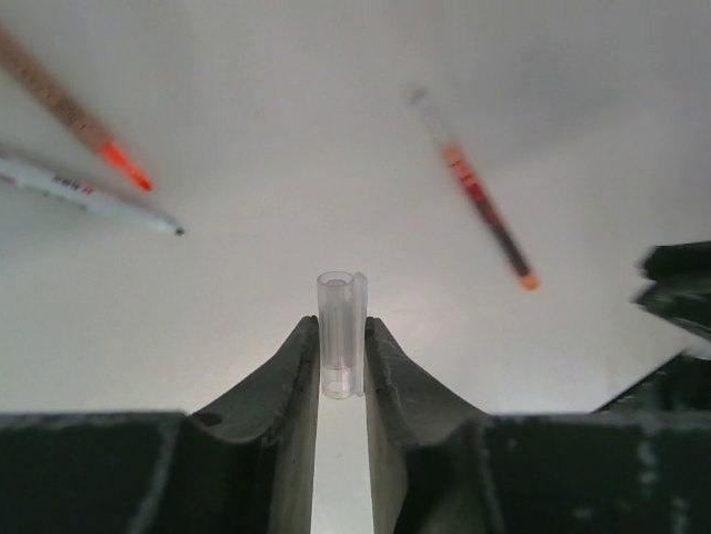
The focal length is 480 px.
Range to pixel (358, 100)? 25.6 centimeters
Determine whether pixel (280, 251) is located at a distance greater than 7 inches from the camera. yes
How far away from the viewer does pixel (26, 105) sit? 19.5 centimeters
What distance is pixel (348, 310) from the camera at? 14.0 centimeters
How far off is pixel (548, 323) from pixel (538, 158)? 11.4 centimeters
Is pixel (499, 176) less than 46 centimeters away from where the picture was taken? yes
